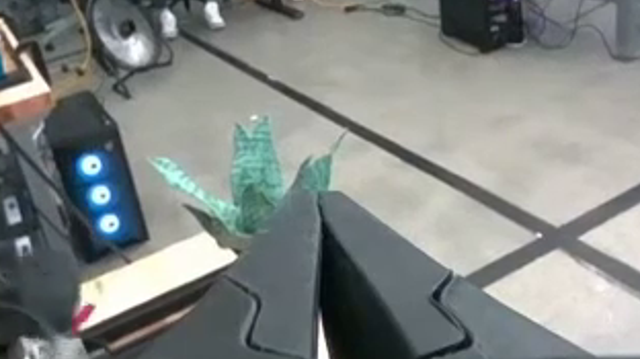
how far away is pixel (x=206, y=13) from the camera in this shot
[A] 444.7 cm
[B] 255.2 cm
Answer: [A]
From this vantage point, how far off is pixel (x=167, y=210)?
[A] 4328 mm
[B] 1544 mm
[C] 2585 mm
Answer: [C]
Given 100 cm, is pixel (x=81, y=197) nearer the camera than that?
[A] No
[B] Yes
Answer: [A]
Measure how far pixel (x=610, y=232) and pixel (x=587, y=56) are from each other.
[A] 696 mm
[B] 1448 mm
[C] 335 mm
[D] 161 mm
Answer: [B]
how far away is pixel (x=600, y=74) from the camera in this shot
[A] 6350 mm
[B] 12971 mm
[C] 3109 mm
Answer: [C]
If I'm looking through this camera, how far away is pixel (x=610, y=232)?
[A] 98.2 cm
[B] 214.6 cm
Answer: [B]
